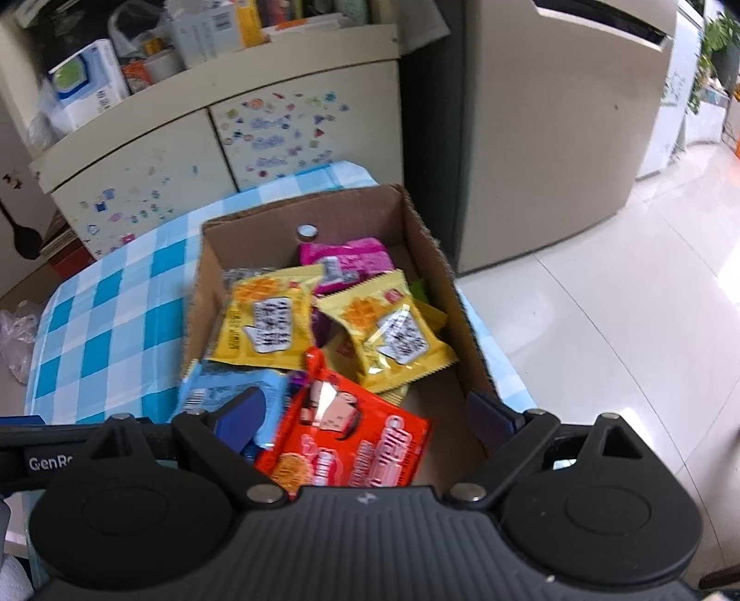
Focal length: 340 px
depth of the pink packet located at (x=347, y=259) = 29.4 cm
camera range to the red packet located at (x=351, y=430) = 18.4 cm
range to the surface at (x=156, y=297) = 35.3 cm
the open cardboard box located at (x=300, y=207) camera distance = 29.5 cm
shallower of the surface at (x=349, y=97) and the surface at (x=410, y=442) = the surface at (x=410, y=442)
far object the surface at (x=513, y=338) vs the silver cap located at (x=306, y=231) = the surface at (x=513, y=338)
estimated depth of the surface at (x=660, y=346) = 53.2 cm
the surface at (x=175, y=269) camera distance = 37.7 cm
